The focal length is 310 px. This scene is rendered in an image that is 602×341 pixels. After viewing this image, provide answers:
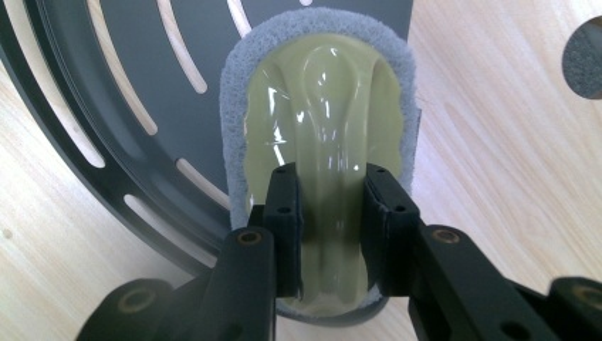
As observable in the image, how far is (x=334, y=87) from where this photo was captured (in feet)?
0.306

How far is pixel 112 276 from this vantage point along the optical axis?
20.5 cm

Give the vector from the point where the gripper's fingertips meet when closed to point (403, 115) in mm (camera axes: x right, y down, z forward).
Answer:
(35, -30, 19)

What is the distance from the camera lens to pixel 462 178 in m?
0.199

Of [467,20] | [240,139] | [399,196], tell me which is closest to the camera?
[399,196]

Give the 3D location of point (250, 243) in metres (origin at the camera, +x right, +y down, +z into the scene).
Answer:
(-0.011, 0.016, 0.069)

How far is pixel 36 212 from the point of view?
0.198 meters

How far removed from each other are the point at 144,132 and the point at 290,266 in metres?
0.156

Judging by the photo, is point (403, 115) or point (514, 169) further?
point (514, 169)

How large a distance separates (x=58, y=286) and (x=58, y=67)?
14.2 cm

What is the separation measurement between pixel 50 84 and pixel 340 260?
20.8cm

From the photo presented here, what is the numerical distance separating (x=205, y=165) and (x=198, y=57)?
0.066 meters

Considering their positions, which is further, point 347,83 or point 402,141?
point 402,141

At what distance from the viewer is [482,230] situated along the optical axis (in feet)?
0.674

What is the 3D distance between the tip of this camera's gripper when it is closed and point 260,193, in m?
0.029

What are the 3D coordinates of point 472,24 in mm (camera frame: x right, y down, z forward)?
(103, -87, 184)

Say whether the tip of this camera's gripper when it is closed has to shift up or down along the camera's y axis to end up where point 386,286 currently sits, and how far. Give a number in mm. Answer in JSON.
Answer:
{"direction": "down", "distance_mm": 24}

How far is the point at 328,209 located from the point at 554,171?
0.189 m

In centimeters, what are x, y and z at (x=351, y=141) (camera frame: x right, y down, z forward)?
(1.5, -0.9, 9.3)

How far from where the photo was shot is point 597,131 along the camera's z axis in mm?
195

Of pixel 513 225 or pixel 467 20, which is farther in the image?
pixel 513 225

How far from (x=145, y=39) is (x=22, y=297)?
0.190 metres

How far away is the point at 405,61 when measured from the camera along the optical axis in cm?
12.6

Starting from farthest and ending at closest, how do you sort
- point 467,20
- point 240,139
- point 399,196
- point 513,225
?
1. point 513,225
2. point 467,20
3. point 240,139
4. point 399,196

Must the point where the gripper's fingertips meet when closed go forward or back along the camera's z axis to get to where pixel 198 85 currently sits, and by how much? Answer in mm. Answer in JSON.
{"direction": "forward", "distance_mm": 78}

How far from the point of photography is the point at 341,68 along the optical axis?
0.094 meters

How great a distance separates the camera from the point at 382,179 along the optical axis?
93mm
